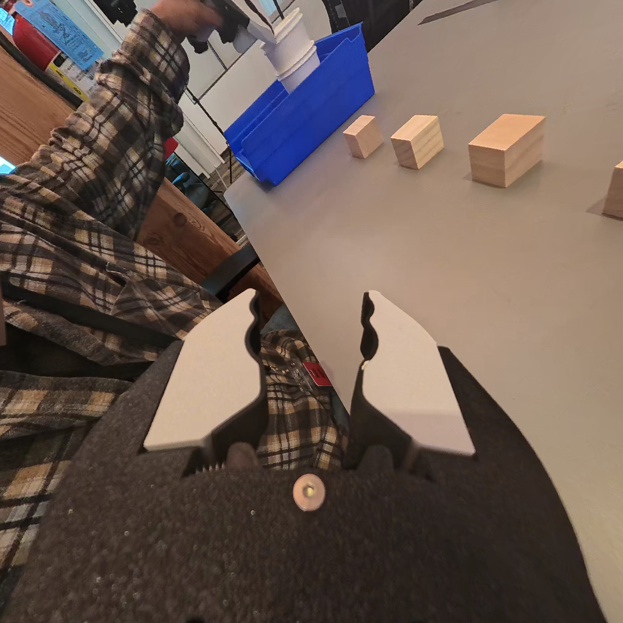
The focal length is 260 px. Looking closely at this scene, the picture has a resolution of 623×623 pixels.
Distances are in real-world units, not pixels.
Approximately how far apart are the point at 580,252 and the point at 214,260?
832 mm

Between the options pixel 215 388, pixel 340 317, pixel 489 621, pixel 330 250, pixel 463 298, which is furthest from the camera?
pixel 330 250

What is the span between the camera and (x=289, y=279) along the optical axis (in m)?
0.350

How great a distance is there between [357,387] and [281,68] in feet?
2.082

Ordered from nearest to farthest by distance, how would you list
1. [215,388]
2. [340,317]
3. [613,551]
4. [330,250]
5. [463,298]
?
[215,388] → [613,551] → [463,298] → [340,317] → [330,250]

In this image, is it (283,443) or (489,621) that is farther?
(283,443)

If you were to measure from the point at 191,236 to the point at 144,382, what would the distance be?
799 mm

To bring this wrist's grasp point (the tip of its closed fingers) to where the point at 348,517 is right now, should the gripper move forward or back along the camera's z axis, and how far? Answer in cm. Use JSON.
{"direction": "back", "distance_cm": 9.8}

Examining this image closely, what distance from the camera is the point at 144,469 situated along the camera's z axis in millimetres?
56

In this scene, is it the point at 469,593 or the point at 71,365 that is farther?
the point at 71,365

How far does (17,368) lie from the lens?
0.638ft

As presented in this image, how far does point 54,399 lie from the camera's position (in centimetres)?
18.9

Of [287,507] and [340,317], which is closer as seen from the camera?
[287,507]

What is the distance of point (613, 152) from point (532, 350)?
181 mm

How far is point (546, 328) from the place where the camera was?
0.170 metres

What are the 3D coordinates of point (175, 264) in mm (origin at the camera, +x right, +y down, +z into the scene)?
(-417, -143, 802)

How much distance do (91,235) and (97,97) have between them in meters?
0.225

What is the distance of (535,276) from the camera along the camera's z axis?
190 millimetres

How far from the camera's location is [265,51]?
18.87 inches

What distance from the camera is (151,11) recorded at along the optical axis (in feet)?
1.295

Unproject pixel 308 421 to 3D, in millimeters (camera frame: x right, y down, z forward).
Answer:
(-4, 132, 316)

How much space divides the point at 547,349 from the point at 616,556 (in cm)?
9.8

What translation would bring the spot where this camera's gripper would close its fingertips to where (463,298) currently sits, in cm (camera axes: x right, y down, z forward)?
(12.3, -0.1, 6.7)

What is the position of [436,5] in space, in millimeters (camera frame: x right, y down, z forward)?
(277, -675, 576)

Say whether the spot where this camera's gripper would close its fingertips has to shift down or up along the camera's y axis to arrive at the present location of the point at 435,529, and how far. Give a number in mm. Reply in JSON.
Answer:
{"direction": "down", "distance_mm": 47}

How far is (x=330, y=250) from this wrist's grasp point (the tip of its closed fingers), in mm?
204

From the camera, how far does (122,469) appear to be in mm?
56
